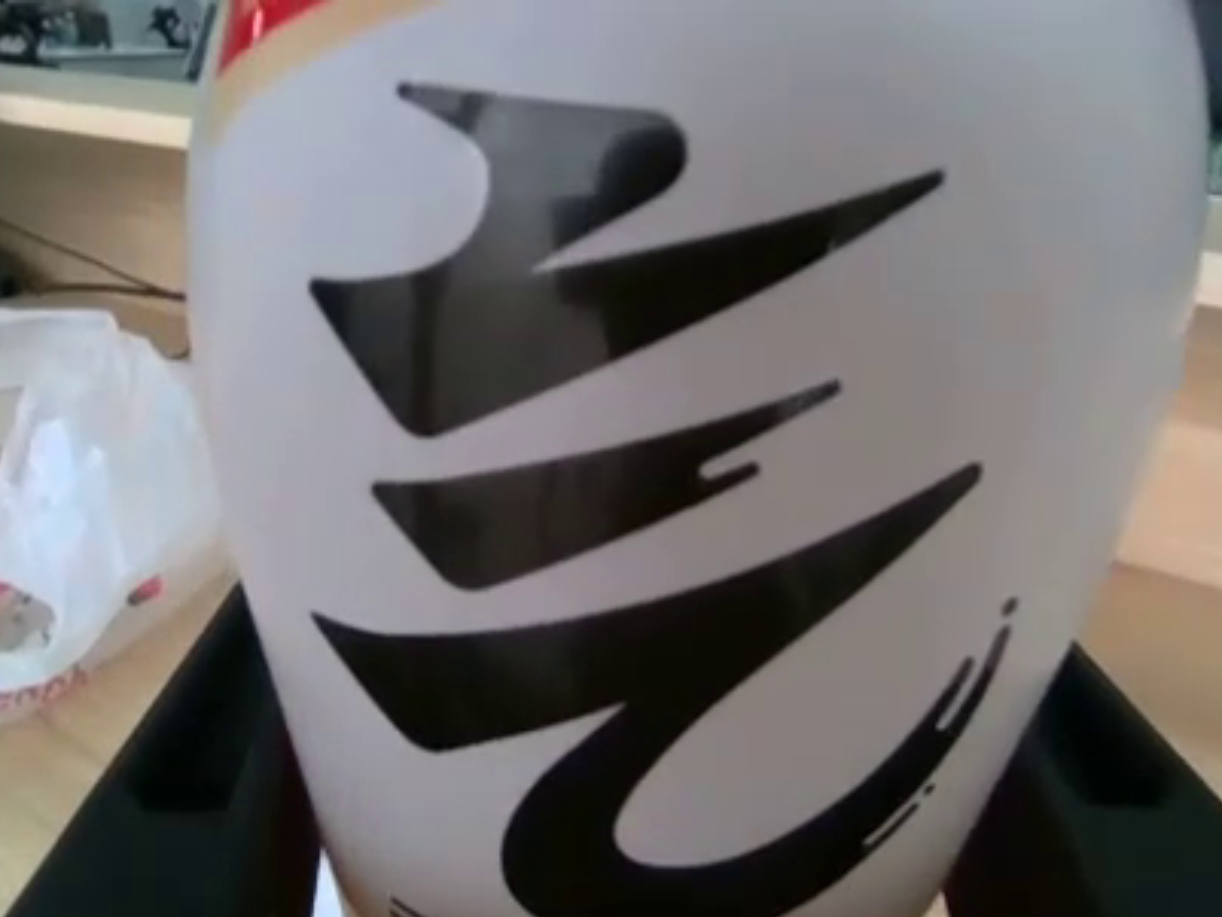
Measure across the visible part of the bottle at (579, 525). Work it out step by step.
True span: about 6.3 cm
Edges: (230, 525), (1116, 525)
Span in pixels = 1116 - 230 = 886 px
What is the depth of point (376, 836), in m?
0.080
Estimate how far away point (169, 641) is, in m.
0.422
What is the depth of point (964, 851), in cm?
9.2
